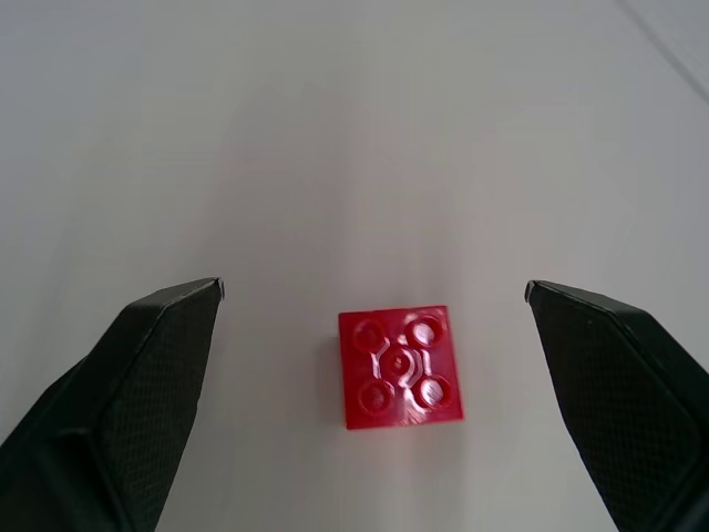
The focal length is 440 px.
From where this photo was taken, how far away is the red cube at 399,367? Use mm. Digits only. 118
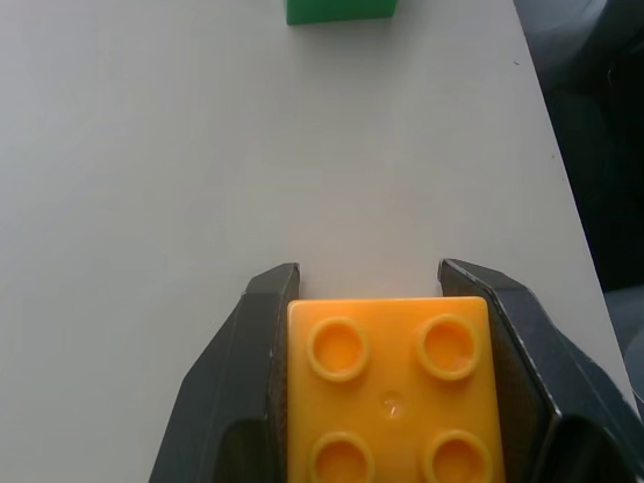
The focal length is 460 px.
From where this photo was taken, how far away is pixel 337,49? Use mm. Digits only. 127
